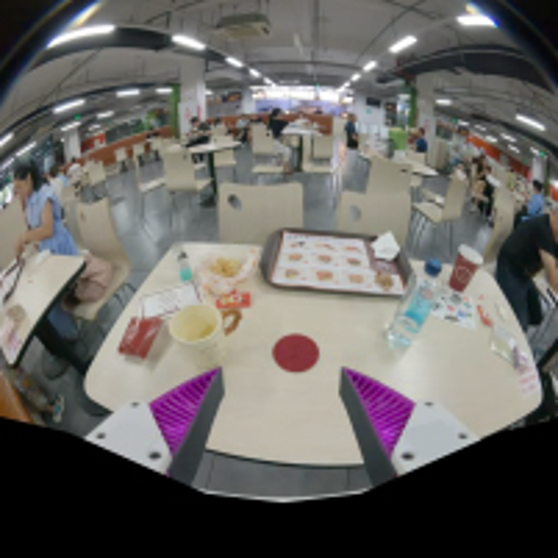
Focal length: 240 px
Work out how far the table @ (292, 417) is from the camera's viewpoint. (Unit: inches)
14.2 in.

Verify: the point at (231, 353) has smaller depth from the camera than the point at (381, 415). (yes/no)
No.

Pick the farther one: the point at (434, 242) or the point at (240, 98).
The point at (240, 98).

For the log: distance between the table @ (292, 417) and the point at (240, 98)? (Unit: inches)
321.6 in.

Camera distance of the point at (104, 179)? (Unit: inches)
126.4 in.

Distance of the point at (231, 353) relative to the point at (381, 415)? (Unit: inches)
16.1 in.

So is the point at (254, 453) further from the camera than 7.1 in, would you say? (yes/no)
Yes.

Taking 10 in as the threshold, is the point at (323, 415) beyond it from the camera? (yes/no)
Yes.

